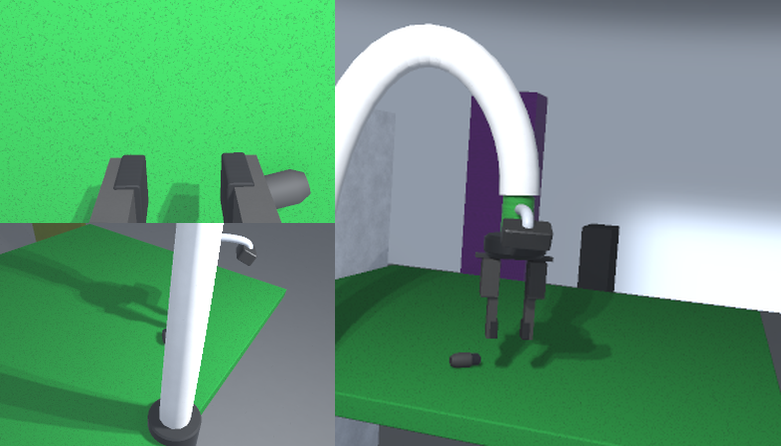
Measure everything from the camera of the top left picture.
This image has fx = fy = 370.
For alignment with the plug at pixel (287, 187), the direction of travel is right.
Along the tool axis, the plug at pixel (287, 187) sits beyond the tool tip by 0.04 m.
